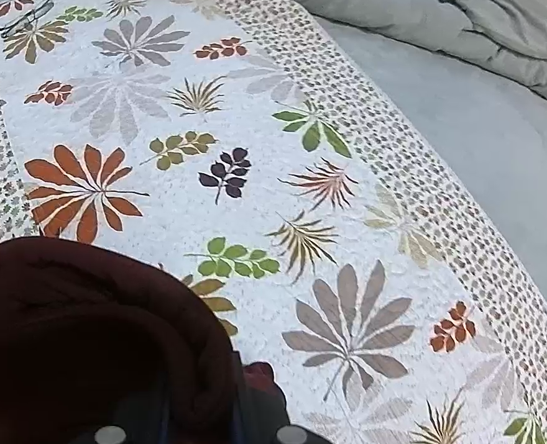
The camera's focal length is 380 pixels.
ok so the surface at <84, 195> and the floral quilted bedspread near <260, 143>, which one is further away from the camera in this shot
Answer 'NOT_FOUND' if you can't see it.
My answer is the floral quilted bedspread near <260, 143>.
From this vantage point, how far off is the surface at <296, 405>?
It's about 39.3 centimetres away.
